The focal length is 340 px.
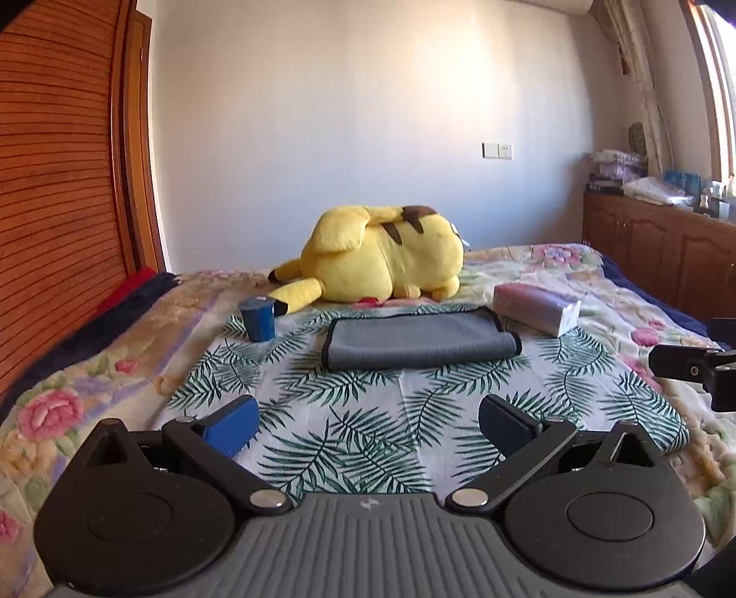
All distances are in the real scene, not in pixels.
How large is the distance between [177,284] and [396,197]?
1.186 metres

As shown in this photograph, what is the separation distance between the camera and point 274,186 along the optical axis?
163.5 centimetres

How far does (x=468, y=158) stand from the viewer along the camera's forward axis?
5.240ft

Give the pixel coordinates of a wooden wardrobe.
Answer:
[55,184]

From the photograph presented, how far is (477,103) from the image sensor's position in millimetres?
1476

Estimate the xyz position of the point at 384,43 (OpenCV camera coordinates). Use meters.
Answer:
(0.064, -1.418, 1.339)

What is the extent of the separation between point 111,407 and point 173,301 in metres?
0.415

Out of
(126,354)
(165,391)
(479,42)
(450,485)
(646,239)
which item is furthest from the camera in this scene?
(479,42)

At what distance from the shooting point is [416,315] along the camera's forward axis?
0.626 m

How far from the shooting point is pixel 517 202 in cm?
168.5

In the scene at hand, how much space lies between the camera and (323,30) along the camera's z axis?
1.292 meters

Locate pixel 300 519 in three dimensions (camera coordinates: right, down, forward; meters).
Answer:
(-0.013, 0.037, 0.054)

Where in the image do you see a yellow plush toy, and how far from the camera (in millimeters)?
(382, 260), 760 millimeters

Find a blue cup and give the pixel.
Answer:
(259, 319)

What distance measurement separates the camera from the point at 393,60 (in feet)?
4.540

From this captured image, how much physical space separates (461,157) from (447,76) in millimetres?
462

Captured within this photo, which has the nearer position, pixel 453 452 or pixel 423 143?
pixel 453 452

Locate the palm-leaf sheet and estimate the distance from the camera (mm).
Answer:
[368, 414], 383 mm

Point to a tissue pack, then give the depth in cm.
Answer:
(536,307), 55.1 cm

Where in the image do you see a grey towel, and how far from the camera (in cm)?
(416, 344), 51.4 cm

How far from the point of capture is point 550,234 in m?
1.751

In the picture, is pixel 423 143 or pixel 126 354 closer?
pixel 126 354

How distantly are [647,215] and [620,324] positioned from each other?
1049 mm
